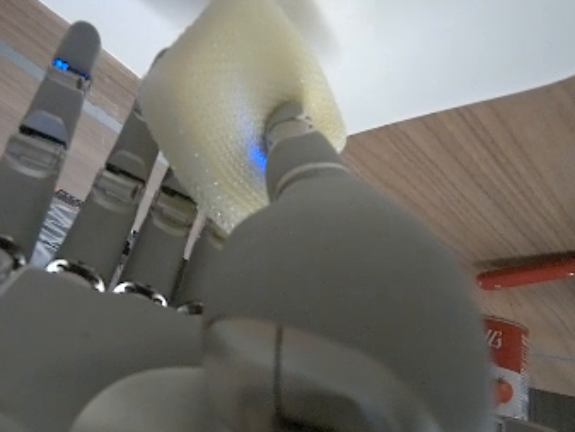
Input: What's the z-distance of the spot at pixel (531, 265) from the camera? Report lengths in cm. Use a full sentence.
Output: The camera is separated from the spot at pixel (531, 265) by 34.4 centimeters.
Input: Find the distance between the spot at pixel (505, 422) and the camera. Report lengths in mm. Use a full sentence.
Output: The camera is separated from the spot at pixel (505, 422) by 347 millimeters.
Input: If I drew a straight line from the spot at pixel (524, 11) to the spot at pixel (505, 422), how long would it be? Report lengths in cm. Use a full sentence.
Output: The real-world distance between the spot at pixel (524, 11) and the spot at pixel (505, 422) is approximately 30.7 centimeters.
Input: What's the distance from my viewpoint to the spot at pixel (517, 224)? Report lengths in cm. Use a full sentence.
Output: Seen from the camera, the spot at pixel (517, 224) lies at a depth of 30.6 centimeters.
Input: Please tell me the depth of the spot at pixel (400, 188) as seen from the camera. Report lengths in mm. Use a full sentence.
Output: Seen from the camera, the spot at pixel (400, 188) lies at a depth of 296 millimeters.
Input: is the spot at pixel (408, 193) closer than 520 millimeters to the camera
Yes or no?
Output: yes
